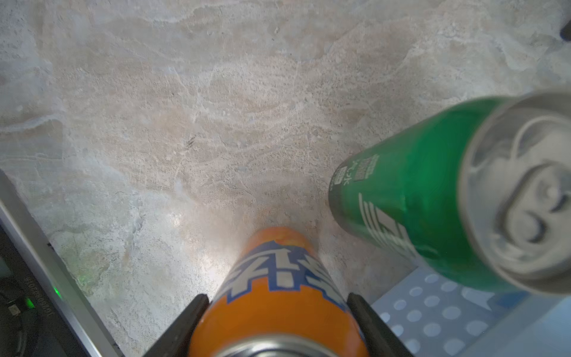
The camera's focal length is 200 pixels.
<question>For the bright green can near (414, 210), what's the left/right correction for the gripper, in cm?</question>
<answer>right: 4.7</answer>
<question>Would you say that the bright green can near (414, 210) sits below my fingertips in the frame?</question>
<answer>no</answer>
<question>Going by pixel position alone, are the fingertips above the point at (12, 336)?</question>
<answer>yes</answer>
